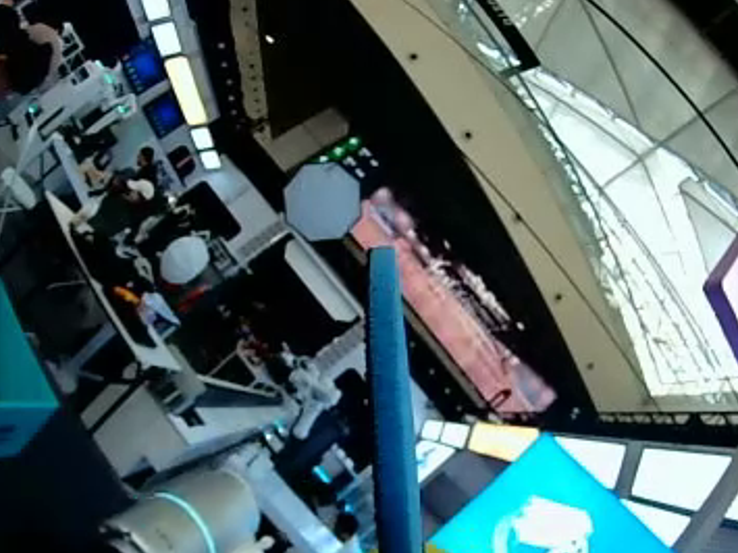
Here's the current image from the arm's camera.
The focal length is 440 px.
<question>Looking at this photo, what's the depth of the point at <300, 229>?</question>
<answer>207.1 inches</answer>
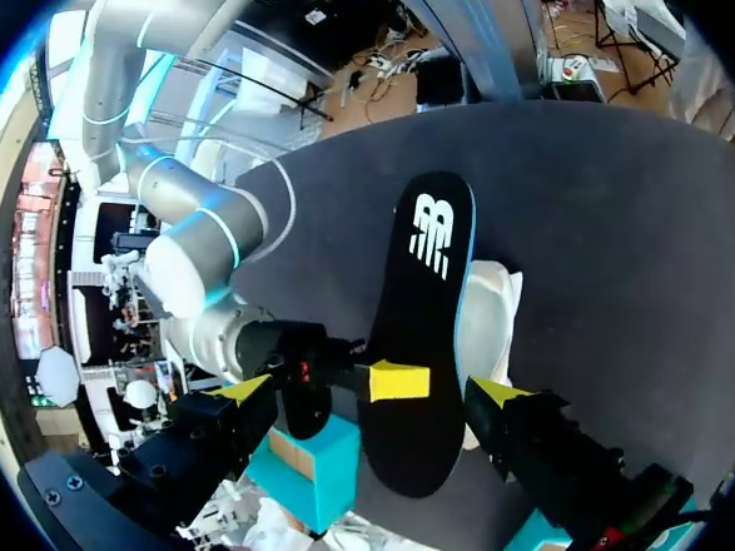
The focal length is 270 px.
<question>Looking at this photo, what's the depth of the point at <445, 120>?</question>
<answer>16.1 inches</answer>
